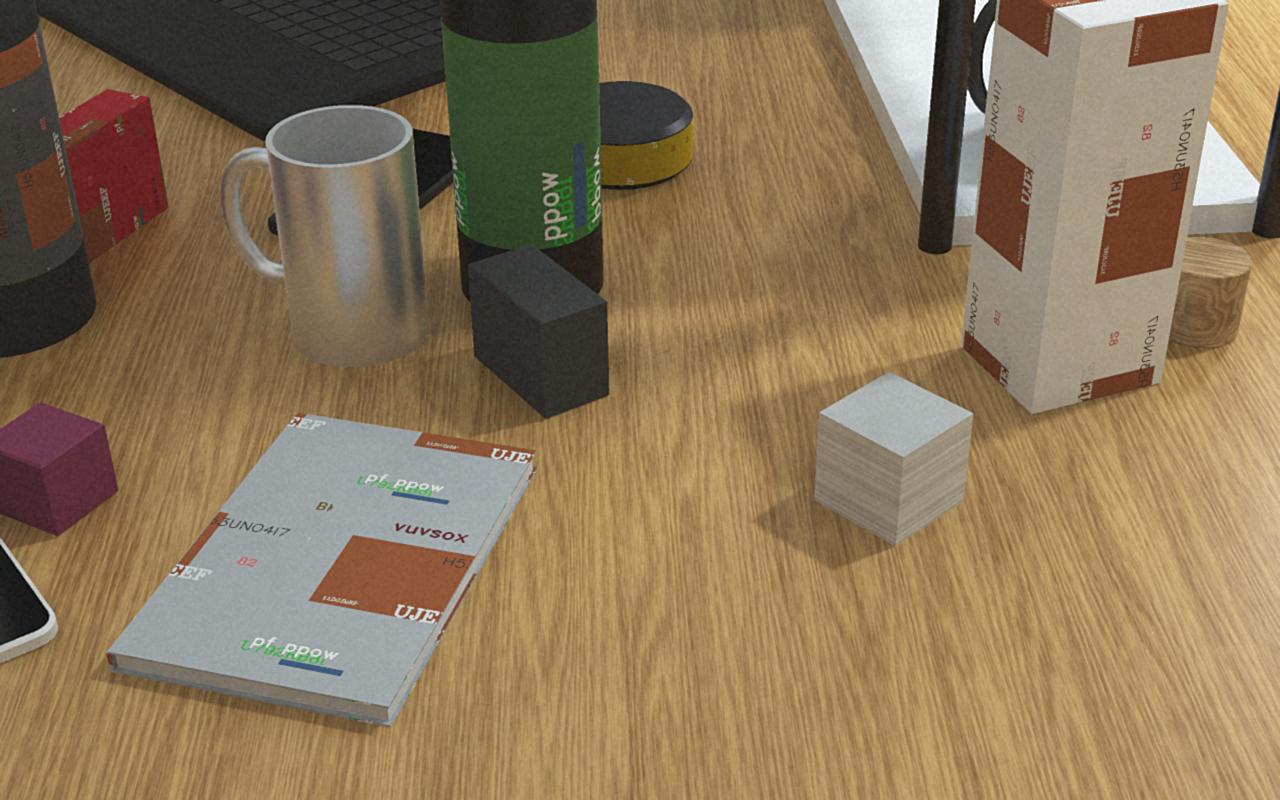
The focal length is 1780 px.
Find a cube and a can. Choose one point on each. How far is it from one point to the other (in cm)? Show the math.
Cube: at (53, 468), depth ~ 75.5 cm
Can: at (643, 134), depth ~ 102.3 cm
Difference across the image ~ 30.9 cm
Depth difference = 102.3 - 75.5 = 26.8 cm
Straight-line distance = sqrt(difference across the image**2 + depth difference**2) = sqrt(30.9**2 + 26.8**2) = 40.9 cm
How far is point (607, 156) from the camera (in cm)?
102.6
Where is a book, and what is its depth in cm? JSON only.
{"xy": [330, 569], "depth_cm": 73.3}
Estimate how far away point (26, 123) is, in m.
0.846
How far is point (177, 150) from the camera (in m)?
1.091
